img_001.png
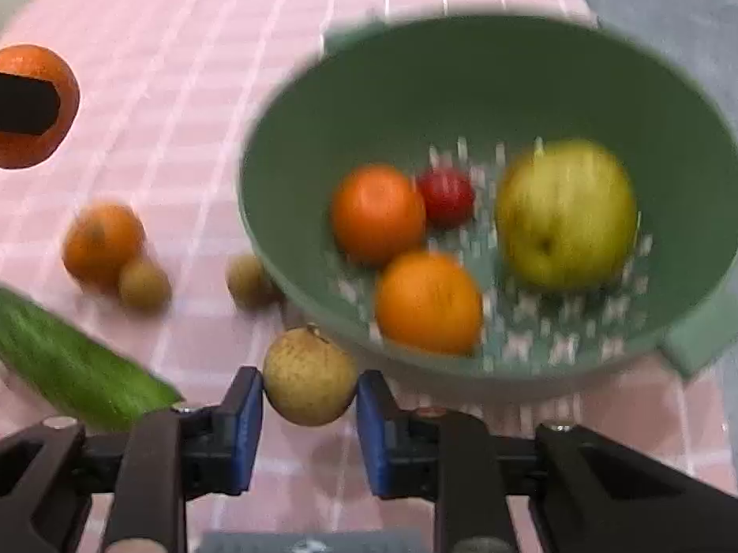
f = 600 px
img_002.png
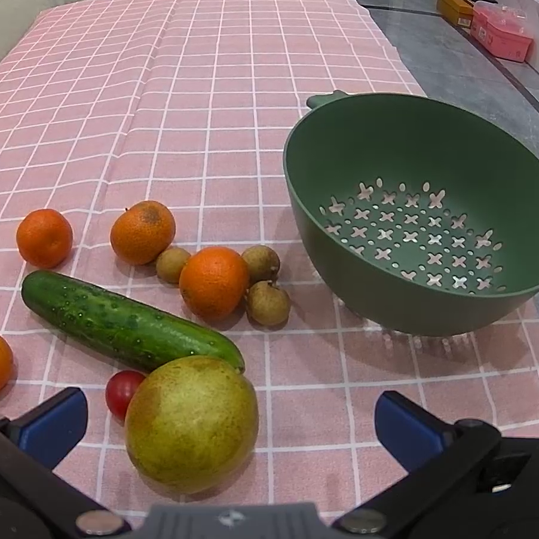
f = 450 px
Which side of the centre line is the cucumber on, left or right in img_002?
Left
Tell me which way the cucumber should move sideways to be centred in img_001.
Right
